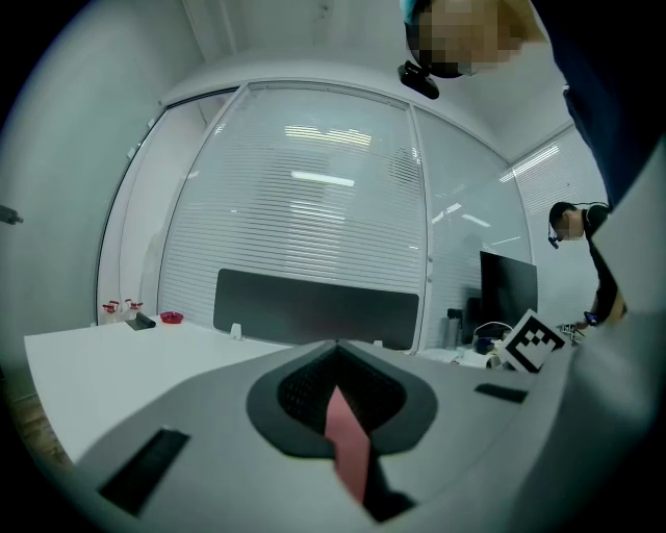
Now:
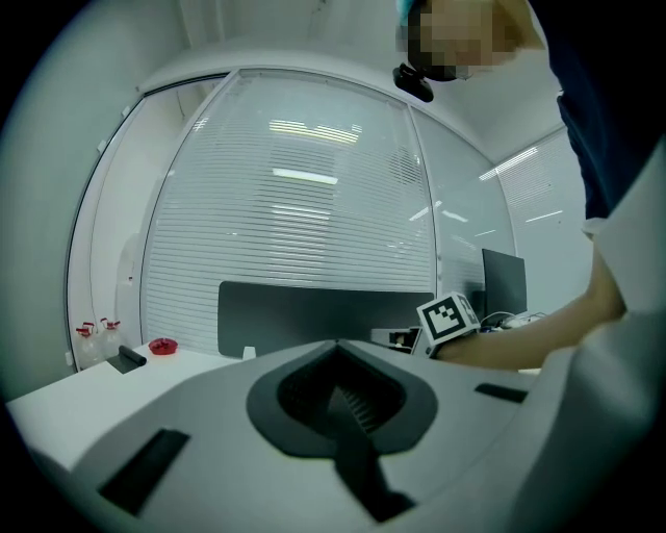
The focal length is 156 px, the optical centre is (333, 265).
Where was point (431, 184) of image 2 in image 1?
[427, 185]
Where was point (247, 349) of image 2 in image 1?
[234, 325]
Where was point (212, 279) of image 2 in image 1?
[215, 267]
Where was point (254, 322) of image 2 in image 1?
[242, 303]
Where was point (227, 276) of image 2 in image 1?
[226, 265]
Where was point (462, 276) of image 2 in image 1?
[459, 280]
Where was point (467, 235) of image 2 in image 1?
[469, 238]
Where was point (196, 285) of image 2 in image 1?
[202, 271]
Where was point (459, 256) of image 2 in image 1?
[457, 259]
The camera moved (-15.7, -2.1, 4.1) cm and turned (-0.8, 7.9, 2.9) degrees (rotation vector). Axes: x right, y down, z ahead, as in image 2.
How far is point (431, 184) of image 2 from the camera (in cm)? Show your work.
In image 1: (427, 185)
Lens distortion: too large to triangulate
Estimated depth ≈ 72.2 cm
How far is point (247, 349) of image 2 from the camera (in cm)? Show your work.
In image 1: (234, 325)
Lens distortion: too large to triangulate
Estimated depth ≈ 41.2 cm
